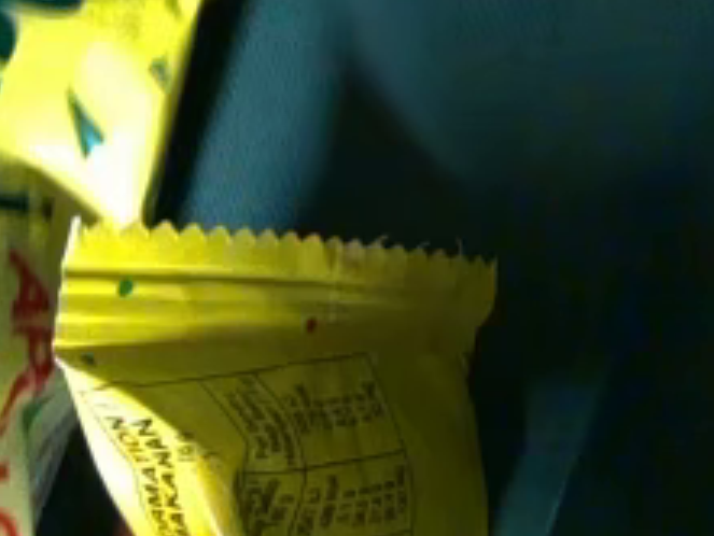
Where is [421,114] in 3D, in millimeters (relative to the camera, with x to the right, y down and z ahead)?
(7, -17, 119)

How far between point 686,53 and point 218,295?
0.199ft

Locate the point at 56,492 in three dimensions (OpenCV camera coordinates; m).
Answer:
(-0.031, 0.023, 0.106)

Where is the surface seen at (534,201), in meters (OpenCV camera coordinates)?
(0.020, -0.007, 0.123)

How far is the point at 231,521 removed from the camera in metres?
0.093

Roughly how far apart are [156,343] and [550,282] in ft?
0.164

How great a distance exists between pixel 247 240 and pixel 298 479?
0.023 m

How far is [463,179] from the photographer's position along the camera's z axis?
122 millimetres

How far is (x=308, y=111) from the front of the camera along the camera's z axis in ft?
0.383

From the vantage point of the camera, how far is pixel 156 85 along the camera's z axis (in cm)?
9.7

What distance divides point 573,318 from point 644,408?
13 millimetres

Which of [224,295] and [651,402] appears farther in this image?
[651,402]

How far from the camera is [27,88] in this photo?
89 millimetres

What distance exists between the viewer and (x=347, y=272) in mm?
108

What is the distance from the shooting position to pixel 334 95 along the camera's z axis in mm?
117

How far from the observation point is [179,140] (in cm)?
11.4

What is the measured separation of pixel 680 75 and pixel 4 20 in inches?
2.95

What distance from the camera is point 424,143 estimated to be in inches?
4.73

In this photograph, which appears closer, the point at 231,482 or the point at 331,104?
the point at 231,482

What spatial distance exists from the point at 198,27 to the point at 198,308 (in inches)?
1.26

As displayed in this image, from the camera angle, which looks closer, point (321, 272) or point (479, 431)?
point (321, 272)
